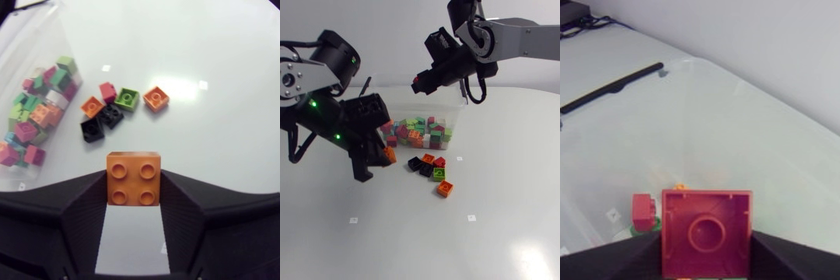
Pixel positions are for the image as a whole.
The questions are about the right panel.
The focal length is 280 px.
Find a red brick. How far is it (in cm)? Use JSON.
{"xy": [705, 232], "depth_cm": 9.9}
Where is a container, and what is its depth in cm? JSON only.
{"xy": [820, 171], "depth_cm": 21.9}
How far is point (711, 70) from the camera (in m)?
0.26
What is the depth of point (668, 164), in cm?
32.8
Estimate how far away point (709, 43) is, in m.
0.59
